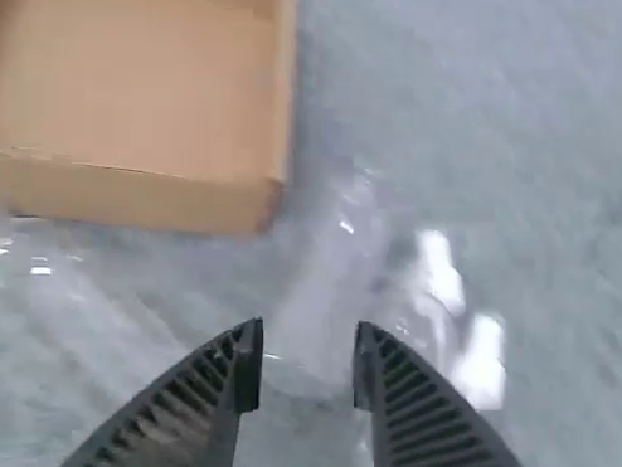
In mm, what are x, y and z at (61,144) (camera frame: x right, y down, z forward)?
(-123, -44, 283)

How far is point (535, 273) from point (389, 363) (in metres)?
0.206

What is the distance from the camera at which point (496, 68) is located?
365 mm

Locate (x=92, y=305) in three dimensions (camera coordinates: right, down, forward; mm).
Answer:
(-92, 30, 243)

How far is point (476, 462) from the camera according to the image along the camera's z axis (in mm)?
85

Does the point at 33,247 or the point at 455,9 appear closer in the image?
the point at 33,247

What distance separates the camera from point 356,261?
27.8 cm

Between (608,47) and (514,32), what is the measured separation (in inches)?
3.12

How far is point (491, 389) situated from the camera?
26.1 centimetres

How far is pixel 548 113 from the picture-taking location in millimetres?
360

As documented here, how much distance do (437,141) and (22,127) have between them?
0.716 feet

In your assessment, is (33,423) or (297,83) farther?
(297,83)

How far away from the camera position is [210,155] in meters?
0.300

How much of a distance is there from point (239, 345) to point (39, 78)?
24.3 cm

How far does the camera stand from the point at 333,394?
244 mm

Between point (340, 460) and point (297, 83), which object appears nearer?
point (340, 460)

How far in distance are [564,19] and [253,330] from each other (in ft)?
1.294

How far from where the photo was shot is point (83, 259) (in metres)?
0.250

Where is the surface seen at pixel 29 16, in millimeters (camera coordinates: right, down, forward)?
(-154, -119, 315)

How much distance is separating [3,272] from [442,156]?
0.737 ft

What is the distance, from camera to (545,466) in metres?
0.252
